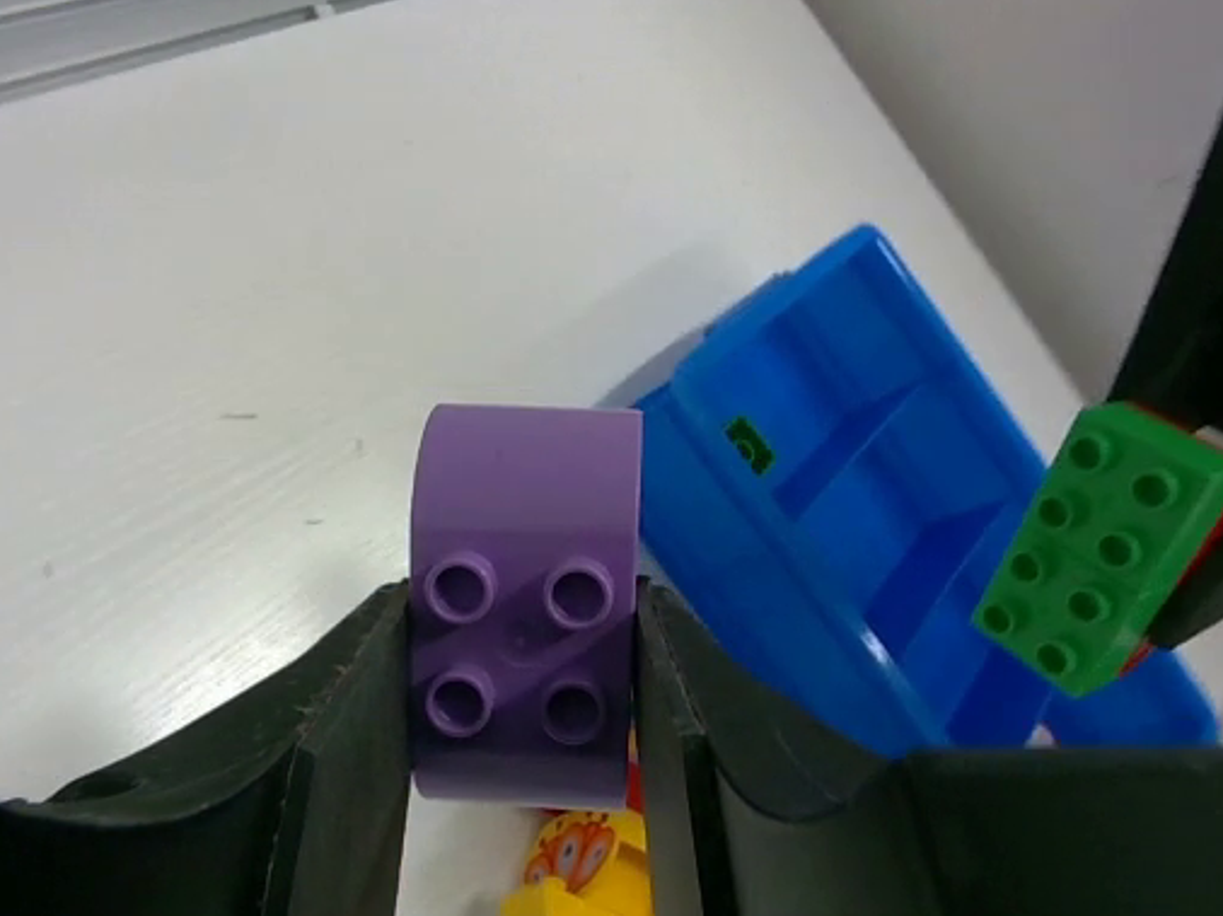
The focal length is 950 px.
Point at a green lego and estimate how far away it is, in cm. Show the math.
Location: (1134, 494)
Edge pixels: (1028, 663), (1173, 429)
Size in pixels = √((1173 − 1028)² + (663 − 429)²) = 275 px
Physical size ≈ 6.0 cm
Distance = focal length × physical size ÷ size in pixels = 950 × 6.0 ÷ 275 = 20.7 cm
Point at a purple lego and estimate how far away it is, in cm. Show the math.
Location: (523, 489)
Edge pixels: (514, 801), (529, 410)
Size in pixels = √((529 − 514)² + (801 − 410)²) = 391 px
Physical size ≈ 5.7 cm
Distance = focal length × physical size ÷ size in pixels = 950 × 5.7 ÷ 391 = 13.8 cm
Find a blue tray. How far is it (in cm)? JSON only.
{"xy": [791, 438], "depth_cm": 53.4}
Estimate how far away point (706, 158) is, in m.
0.586
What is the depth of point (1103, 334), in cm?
74.2
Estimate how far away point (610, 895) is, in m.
0.335
